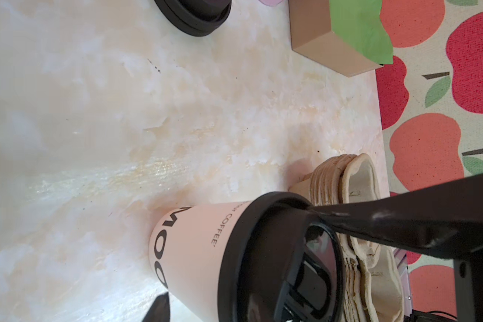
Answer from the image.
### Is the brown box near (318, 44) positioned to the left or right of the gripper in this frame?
Right.

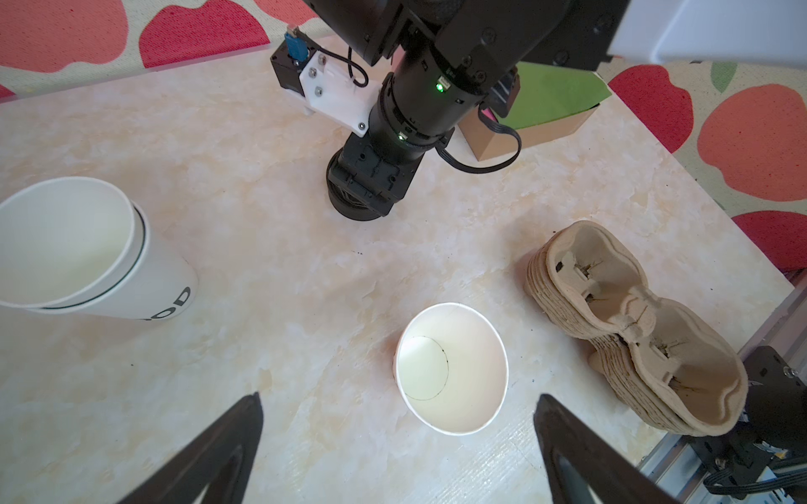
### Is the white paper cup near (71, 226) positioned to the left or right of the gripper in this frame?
Left.

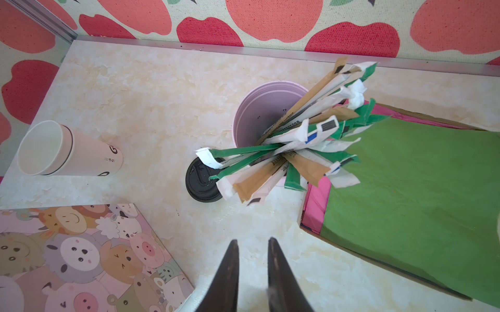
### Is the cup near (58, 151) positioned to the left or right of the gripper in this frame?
Left.

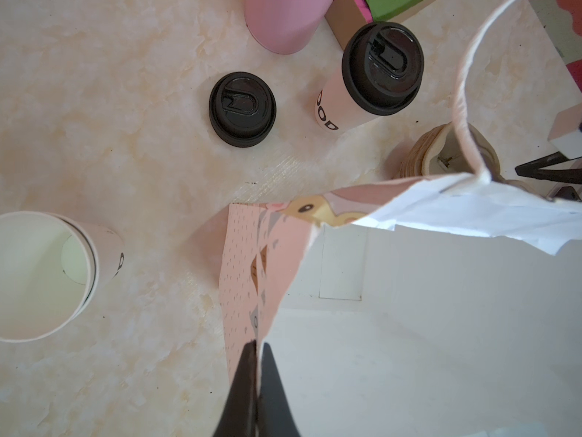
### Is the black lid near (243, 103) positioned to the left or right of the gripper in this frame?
Left.

